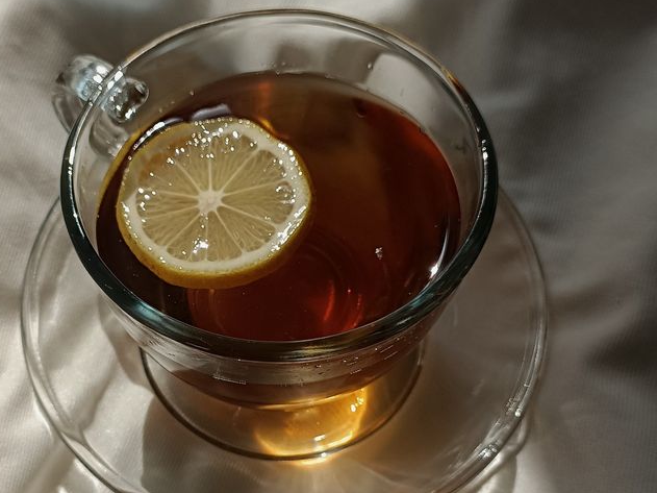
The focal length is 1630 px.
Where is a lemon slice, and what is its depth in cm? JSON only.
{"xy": [212, 202], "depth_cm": 40.8}
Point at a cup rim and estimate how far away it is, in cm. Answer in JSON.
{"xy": [300, 346], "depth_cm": 36.2}
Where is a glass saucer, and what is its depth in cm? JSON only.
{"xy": [307, 488], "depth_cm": 39.6}
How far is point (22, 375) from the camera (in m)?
0.417
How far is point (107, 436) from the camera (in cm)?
40.6
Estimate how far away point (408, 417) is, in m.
0.406
